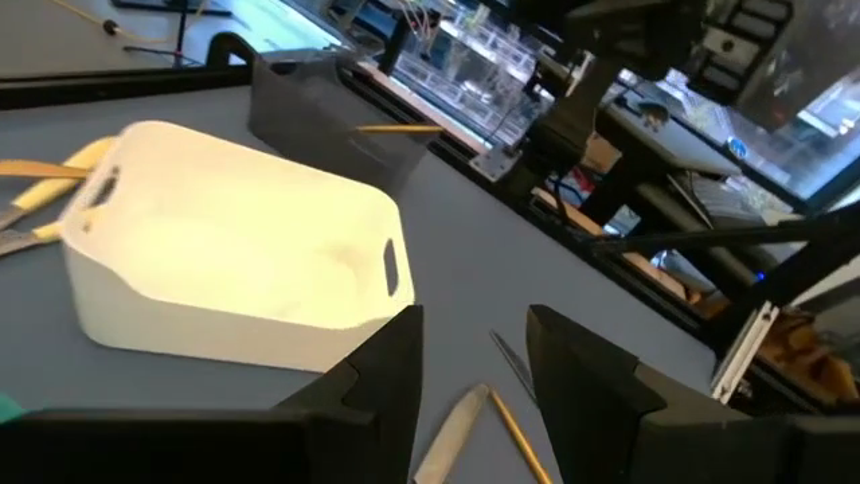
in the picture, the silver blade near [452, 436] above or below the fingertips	below
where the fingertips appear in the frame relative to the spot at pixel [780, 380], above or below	above
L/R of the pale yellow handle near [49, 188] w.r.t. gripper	left
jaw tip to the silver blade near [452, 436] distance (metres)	0.246
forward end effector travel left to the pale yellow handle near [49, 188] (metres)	0.206
